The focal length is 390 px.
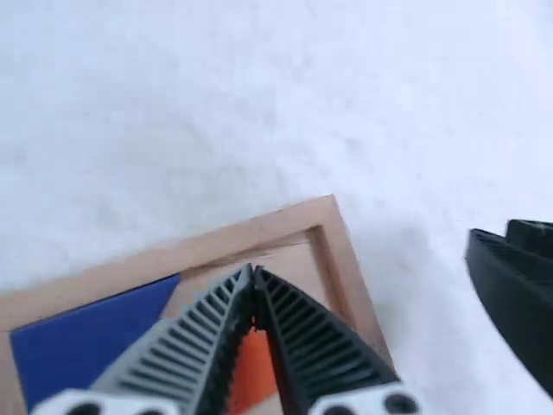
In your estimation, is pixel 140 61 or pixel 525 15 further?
pixel 525 15

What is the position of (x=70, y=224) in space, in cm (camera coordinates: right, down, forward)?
(-6.9, 0.6, 13.0)

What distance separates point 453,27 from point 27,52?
0.187m

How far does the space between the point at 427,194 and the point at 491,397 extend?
3.34 inches

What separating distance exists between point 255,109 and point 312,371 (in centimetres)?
10.6

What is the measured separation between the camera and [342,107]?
0.167 meters

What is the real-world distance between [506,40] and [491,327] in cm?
14.4

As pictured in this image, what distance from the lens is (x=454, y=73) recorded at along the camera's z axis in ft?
0.612

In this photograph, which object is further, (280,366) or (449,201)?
(449,201)

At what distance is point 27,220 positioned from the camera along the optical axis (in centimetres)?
12.7

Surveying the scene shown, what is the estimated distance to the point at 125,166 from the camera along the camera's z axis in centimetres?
13.9

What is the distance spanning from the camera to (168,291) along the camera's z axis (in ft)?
0.419

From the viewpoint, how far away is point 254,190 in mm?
149

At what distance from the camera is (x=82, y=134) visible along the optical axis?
138mm

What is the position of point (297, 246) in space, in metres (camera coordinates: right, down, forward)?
(0.008, 0.015, 0.146)

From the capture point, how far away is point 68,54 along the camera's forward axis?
0.143 metres

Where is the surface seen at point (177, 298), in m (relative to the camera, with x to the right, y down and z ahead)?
(-0.033, 0.031, 0.132)

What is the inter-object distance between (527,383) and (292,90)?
15.6cm

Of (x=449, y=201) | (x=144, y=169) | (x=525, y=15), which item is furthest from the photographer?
(x=525, y=15)

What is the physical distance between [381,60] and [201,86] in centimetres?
8.3

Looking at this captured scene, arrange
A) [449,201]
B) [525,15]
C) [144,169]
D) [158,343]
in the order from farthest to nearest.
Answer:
1. [525,15]
2. [449,201]
3. [144,169]
4. [158,343]

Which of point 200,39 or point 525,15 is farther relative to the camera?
point 525,15

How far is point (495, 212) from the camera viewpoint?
0.175 metres
